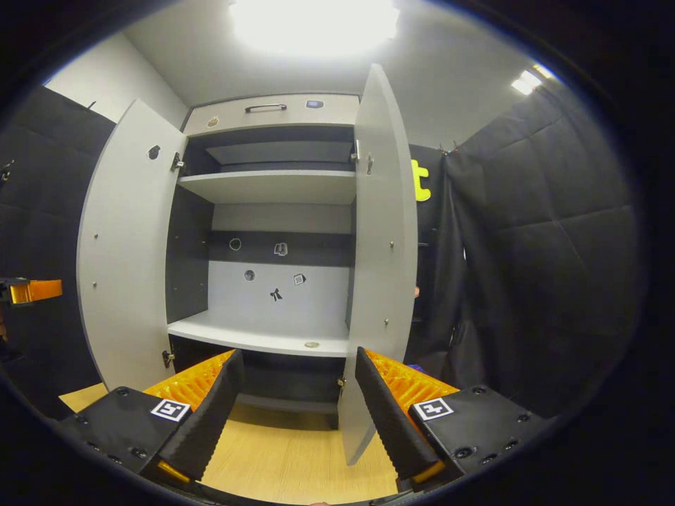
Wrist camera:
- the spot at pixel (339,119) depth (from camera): 0.473 m.
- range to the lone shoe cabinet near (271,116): 0.462 m.
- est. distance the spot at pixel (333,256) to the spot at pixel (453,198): 0.685 m.
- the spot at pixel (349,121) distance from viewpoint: 0.474 m.
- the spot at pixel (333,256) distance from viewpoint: 0.705 m.
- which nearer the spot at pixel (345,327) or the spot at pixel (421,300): The spot at pixel (345,327).
